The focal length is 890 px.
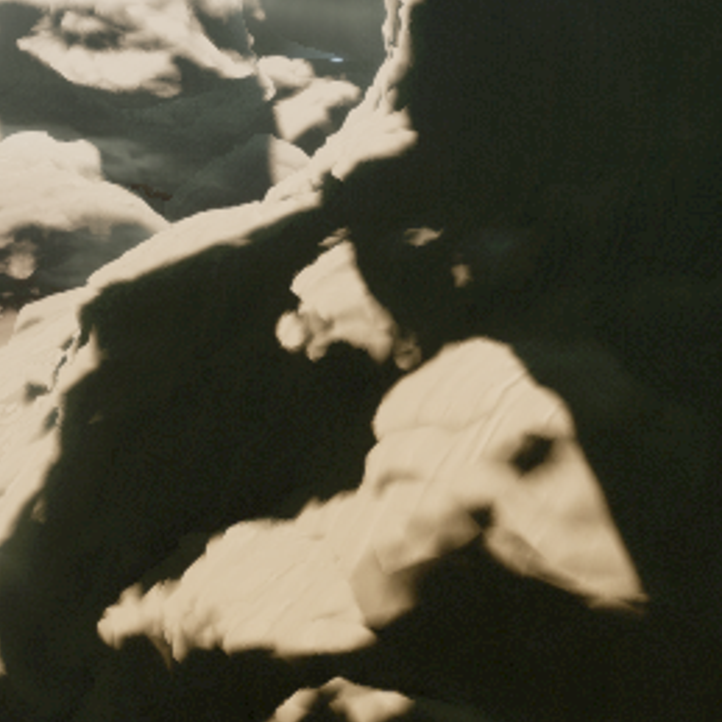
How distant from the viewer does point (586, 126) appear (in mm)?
33896

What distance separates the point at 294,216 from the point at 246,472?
9733 mm

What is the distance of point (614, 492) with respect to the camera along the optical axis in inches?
1025

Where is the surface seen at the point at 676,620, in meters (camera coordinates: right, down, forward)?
(8.67, 6.83, 24.93)

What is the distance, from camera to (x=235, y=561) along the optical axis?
29617 millimetres

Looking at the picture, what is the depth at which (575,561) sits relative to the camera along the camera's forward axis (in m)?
25.2

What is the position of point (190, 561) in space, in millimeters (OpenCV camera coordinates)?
(-5147, 6079, 31652)

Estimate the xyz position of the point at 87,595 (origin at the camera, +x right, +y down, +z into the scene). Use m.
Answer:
(-9.10, 7.66, 34.94)

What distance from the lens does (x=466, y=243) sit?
32.1 m

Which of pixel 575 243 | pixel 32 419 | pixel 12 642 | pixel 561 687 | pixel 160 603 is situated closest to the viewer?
pixel 561 687

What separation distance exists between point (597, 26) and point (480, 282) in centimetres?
1065

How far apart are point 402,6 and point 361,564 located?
20.7m

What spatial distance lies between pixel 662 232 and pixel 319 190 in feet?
44.0

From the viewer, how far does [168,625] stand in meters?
30.2

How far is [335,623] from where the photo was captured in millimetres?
27157

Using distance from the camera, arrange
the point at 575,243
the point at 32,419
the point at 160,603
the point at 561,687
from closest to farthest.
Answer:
the point at 561,687 → the point at 160,603 → the point at 575,243 → the point at 32,419

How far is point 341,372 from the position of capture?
106ft

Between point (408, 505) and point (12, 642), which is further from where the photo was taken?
point (12, 642)

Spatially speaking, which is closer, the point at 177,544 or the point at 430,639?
the point at 430,639

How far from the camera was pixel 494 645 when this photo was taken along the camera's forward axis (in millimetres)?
26739

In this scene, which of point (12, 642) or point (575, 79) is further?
point (12, 642)

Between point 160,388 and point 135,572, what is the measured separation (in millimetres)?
6171

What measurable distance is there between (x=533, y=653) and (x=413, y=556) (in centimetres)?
415
